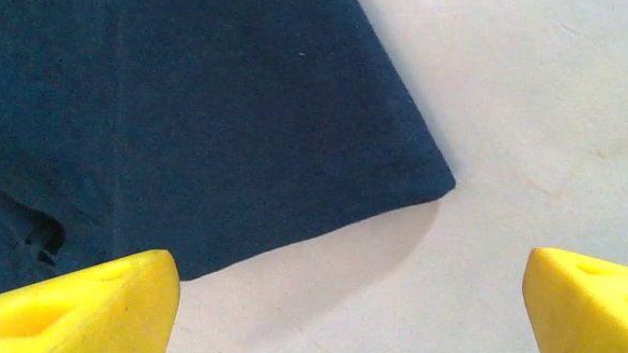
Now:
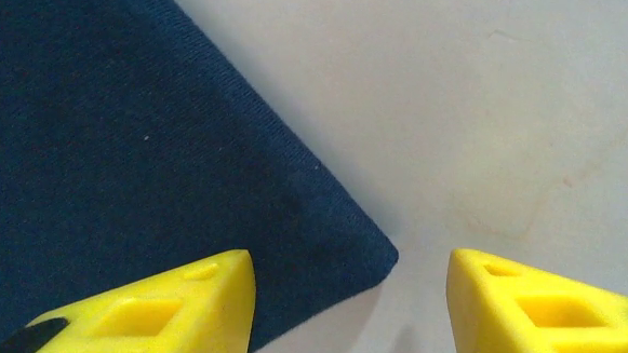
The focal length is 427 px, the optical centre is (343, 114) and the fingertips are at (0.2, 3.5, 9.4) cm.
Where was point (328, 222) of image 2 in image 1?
[409, 141]
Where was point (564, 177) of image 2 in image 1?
[598, 150]
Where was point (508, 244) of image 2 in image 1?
[544, 198]
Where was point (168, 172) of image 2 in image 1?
[309, 80]
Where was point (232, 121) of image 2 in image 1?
[360, 53]
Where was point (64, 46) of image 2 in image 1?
out of view
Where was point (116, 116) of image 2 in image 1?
[286, 34]
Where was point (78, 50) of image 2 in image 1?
out of view
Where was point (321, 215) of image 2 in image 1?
[405, 134]
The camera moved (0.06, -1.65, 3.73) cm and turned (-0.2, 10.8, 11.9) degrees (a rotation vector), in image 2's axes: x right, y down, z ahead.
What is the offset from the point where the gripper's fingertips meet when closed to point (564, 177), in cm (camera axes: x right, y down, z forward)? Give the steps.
Same point in image 1: (598, 150)
Lens distortion: small
Without the rotation = (598, 150) rotated by (0.2, -10.8, -11.9) degrees = (501, 105)
Parallax in y = 105 − 177 = -72 px
Pixels from centre = 105 − 114 = -9 px
Depth = (focal length × move down − pixels from centre × move ahead) / parallax = (427 × (-1.65) − (-9) × 3.73) / (-72) = (-704.55 − (-33.57)) / (-72) = -670.98 / (-72) = 9.3 cm
Right of the camera = (x − centre x) × depth / focal length = (564 − 343) × 9.3 / 427 = 4.8 cm
Down from the camera = (y − centre y) × depth / focal length = (177 − 114) × 9.3 / 427 = 1.4 cm
From the fingertips = (right, down, depth) − fingertips = (4.8, 1.4, 9.3) − (0.2, 3.5, 9.4) = (4.6, -2.1, -0.1) cm
Between the fingers? no
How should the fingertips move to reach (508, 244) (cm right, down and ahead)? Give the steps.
Same point in image 1: (544, 198)
Lens distortion: small
Without the rotation = (544, 198) rotated by (0.2, -10.8, -11.9) degrees = (465, 158)
Parallax in y = 158 − 244 = -86 px
Pixels from centre = 158 − 114 = 44 px
Depth = (focal length × move down − pixels from centre × move ahead) / parallax = (427 × (-1.65) − 44 × 3.73) / (-86) = (-704.55 − 164.12) / (-86) = -868.67 / (-86) = 10.1 cm
Right of the camera = (x − centre x) × depth / focal length = (508 − 343) × 10.1 / 427 = 3.9 cm
Down from the camera = (y − centre y) × depth / focal length = (244 − 114) × 10.1 / 427 = 3.1 cm
From the fingertips = (right, down, depth) − fingertips = (3.9, 3.1, 10.1) − (0.2, 3.5, 9.4) = (3.7, -0.4, 0.7) cm
Between the fingers? maybe
